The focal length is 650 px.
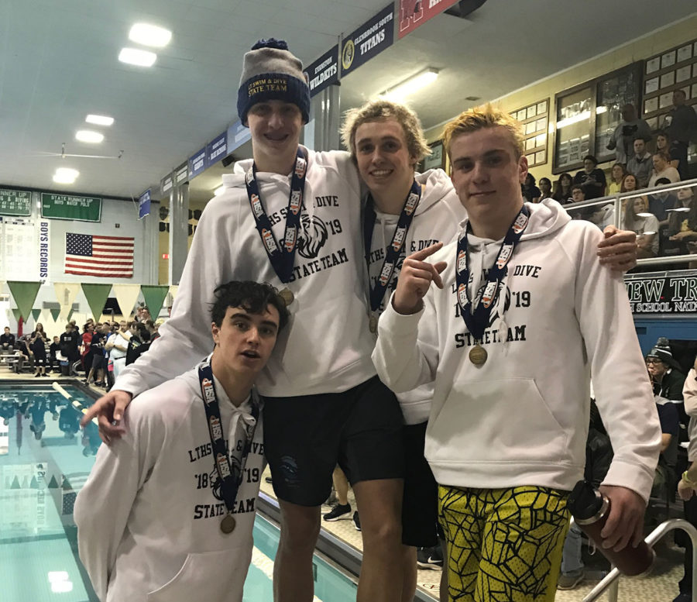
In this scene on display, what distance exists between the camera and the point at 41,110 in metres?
13.2

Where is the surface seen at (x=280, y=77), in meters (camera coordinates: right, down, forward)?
(-0.24, -0.79, 2.28)

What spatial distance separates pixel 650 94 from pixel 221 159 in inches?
347

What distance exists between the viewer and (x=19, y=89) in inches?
476

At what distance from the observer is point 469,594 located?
171cm

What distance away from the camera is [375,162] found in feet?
6.93

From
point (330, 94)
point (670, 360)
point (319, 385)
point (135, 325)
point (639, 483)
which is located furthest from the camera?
point (135, 325)

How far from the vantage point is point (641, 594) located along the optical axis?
432 cm

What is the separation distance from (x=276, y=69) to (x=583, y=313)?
4.52 ft

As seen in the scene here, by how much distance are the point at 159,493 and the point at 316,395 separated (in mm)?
596

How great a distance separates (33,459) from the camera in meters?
8.07

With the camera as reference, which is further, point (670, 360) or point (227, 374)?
point (670, 360)

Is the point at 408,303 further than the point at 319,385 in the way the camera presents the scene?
No

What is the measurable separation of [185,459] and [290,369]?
45 cm

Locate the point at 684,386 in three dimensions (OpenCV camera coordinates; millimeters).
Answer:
(2522, 638, 4836)

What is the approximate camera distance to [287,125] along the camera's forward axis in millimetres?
2273

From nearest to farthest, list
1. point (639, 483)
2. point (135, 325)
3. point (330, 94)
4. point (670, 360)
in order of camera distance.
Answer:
point (639, 483), point (670, 360), point (330, 94), point (135, 325)

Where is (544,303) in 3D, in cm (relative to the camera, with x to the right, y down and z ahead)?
(50, 1, 164)

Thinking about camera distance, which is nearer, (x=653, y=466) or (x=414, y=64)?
(x=653, y=466)

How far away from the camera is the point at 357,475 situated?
2.02 meters

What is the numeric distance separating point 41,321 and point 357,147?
897 inches

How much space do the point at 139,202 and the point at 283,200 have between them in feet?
71.6

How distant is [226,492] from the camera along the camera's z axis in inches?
85.1
